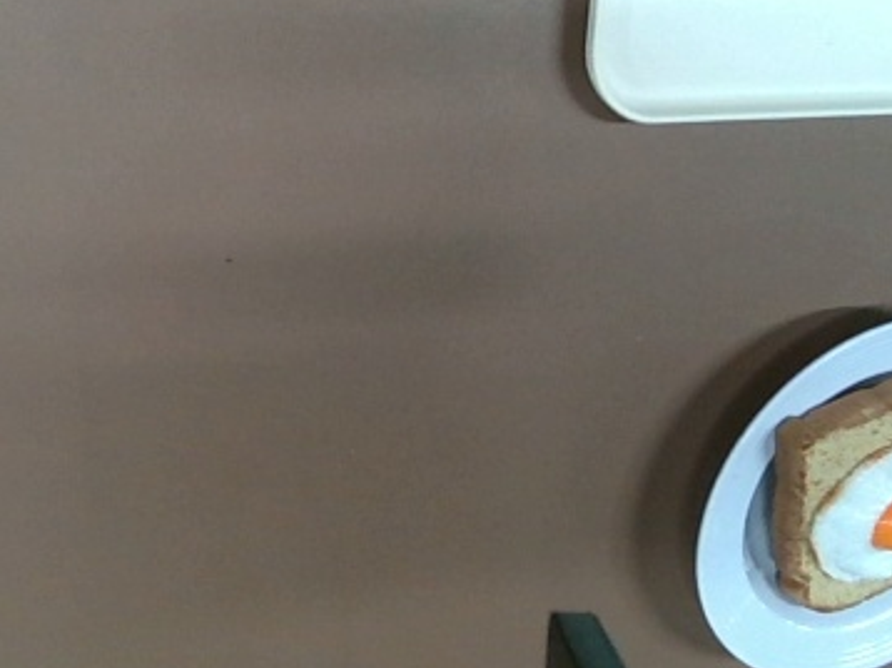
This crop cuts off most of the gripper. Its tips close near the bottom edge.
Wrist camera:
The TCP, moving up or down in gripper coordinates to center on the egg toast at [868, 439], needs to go 1.3 inches down.
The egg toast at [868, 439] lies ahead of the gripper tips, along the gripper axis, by 12.1 inches.
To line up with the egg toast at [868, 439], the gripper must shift right.
